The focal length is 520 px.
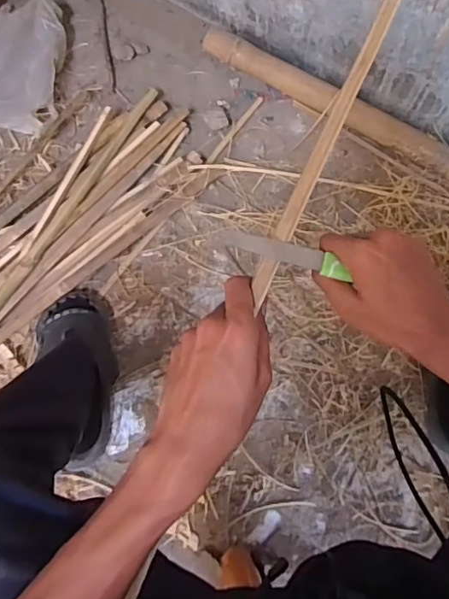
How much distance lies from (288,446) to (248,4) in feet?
2.99

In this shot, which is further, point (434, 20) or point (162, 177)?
point (162, 177)

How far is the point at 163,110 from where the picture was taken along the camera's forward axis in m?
1.11

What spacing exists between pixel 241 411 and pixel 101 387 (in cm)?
64.5

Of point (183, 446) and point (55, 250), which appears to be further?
point (55, 250)

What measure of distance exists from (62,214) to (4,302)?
19.3cm

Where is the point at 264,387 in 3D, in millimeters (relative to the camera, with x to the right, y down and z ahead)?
(32, 65, 421)

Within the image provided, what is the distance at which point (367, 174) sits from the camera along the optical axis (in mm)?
1097

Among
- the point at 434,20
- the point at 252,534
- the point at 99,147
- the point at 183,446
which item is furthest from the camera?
the point at 99,147

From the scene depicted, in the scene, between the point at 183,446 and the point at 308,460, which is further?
the point at 308,460

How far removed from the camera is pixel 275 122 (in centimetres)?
113.1

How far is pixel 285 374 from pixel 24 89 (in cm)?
81.2

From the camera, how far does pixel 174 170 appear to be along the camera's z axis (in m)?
1.06

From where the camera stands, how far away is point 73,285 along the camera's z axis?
1035 mm

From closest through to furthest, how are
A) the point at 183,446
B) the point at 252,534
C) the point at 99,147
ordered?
the point at 183,446, the point at 252,534, the point at 99,147

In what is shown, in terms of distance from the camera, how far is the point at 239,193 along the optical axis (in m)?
1.09

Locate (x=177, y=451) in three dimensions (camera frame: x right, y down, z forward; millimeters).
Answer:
(-31, 103, 395)

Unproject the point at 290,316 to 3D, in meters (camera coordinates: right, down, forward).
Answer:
(0.133, 0.028, 1.039)

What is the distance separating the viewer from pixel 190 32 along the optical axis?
120.0 centimetres

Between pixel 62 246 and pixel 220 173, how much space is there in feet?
1.14

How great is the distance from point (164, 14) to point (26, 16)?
31.8 centimetres

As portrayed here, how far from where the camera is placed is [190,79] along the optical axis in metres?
1.17

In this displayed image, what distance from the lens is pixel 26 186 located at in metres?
1.10
